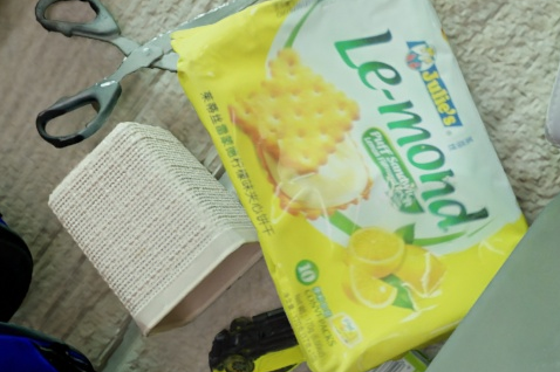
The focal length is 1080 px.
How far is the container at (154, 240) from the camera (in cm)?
69.8
